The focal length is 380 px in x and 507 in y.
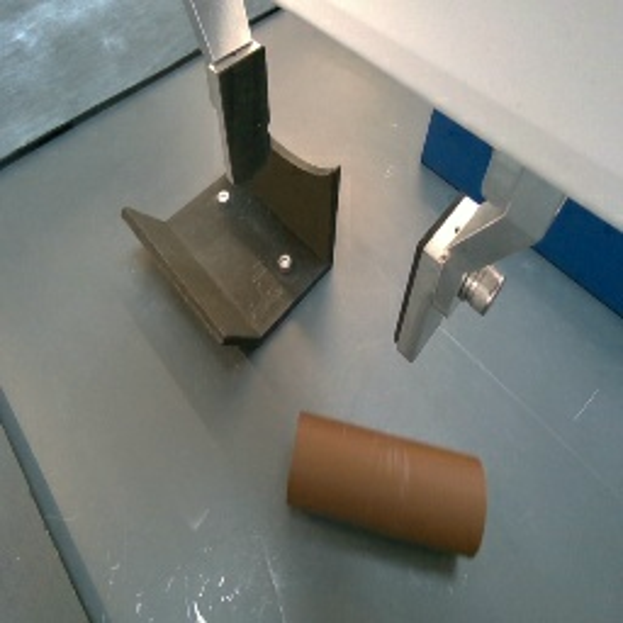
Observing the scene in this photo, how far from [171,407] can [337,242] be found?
0.160m

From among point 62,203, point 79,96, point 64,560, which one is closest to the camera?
point 64,560

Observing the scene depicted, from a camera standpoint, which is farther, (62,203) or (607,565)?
(62,203)

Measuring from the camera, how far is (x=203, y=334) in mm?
275

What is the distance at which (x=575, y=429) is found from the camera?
9.73 inches

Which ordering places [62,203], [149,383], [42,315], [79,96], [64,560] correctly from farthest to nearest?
[79,96] → [62,203] → [42,315] → [149,383] → [64,560]

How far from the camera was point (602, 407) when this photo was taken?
25.4 centimetres

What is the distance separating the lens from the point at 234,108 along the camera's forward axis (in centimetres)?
15.9

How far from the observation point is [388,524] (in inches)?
7.63

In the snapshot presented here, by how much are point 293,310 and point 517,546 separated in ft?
0.589

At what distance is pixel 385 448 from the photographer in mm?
201

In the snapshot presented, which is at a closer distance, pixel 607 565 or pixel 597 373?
pixel 607 565

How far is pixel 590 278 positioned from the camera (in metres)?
0.290

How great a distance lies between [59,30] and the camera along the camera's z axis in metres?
0.365

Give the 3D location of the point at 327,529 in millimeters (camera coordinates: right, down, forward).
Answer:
(13, 95, 220)

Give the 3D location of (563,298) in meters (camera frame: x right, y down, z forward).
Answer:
(0.202, -0.008, 0.293)

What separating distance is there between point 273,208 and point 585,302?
25.1 centimetres

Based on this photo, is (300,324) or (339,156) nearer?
(300,324)

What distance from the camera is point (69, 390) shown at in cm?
25.5

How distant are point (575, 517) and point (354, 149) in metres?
0.278

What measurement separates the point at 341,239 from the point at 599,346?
0.656 ft

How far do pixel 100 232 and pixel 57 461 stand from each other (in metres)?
0.146

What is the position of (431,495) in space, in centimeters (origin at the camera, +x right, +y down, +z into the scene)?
(6.4, 6.9, 19.0)
